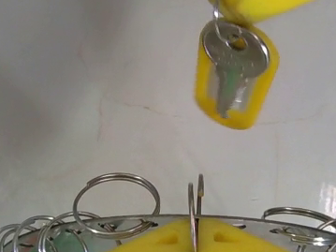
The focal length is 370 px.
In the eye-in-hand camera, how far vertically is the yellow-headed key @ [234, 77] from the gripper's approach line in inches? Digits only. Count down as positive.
-1.5
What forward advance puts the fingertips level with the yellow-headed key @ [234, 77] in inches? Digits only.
0.5
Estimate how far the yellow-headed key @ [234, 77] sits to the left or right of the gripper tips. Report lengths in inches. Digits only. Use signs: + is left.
-0.4
